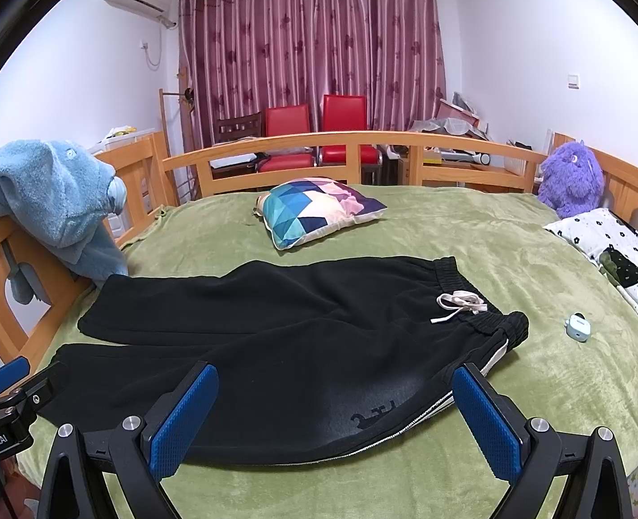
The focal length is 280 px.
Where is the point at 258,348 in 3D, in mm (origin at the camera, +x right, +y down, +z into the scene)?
(-91, 131, 391)

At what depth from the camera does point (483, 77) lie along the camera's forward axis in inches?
64.39

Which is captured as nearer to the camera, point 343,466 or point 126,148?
point 343,466

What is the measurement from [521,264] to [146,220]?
4.517 ft

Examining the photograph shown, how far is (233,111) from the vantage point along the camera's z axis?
2.13 m

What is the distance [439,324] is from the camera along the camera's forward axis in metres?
0.44

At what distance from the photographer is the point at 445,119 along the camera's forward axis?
5.849ft

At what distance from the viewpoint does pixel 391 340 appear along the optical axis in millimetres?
404

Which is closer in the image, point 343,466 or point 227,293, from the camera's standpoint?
point 343,466

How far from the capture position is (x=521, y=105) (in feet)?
4.20

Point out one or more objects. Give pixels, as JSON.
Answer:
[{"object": "small earbud case", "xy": [577, 325]}]

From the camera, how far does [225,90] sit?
203.8 cm

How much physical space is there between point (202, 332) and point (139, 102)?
2.08 metres

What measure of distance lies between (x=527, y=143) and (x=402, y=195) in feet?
3.90

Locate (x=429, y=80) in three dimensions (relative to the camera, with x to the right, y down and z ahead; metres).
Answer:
(0.970, -1.676, 2.003)

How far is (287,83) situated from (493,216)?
78.75 inches

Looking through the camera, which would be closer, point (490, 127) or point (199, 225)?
point (199, 225)

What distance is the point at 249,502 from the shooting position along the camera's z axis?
0.718 feet
